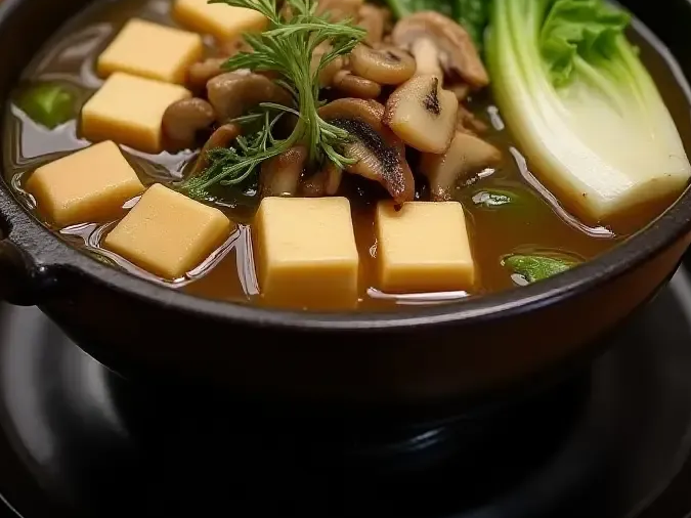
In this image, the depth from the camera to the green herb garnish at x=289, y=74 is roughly 48.1 centimeters.
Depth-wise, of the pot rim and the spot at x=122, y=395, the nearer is the pot rim.
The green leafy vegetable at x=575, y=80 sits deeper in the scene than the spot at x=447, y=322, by 12.6 centimeters.
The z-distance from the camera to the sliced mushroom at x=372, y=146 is 47.3 centimeters.
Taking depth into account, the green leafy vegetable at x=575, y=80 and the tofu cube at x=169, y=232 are 13.5 centimeters apart.
